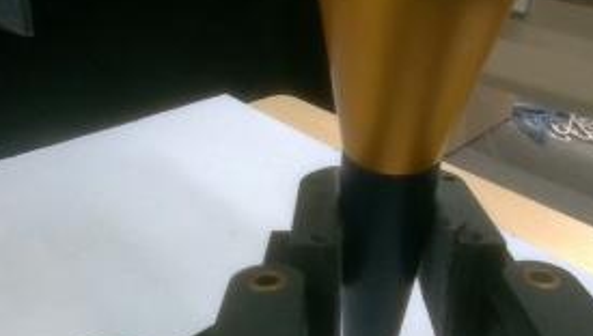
1. Let me know the depth of the point at (486,100). Round it.
1.8 m
2. Guess how far the point at (50,330) is from the lens. Round it.
0.3 m
3. From the camera, how far is the point at (583,229)? Round it.
0.4 m
4. Let me know the depth of the point at (587,18). Round it.
1.3 m
5. What's the camera depth reading for the point at (512,37)? Round it.
1.4 m
